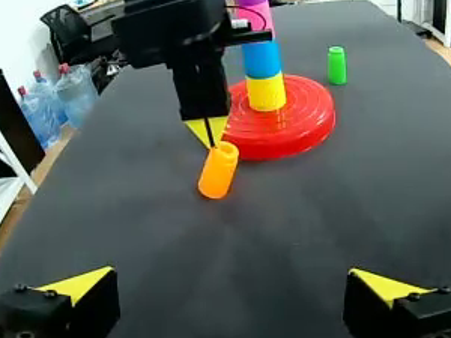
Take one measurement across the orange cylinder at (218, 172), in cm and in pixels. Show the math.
True size: about 5.9 cm
Endpoints: (210, 197), (228, 142)
Size in pixels = sqrt((228 - 210)^2 + (197 - 142)^2) = 58 px
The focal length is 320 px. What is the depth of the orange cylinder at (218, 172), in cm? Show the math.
Depth = focal length * true size / size in pixels = 320 * 5.9 / 58 = 32.6 cm
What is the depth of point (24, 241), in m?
0.33
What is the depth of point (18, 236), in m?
0.33
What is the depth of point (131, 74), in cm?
67.8
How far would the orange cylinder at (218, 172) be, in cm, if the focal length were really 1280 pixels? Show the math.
Depth = focal length * true size / size in pixels = 1280 * 5.9 / 58 = 130.2 cm
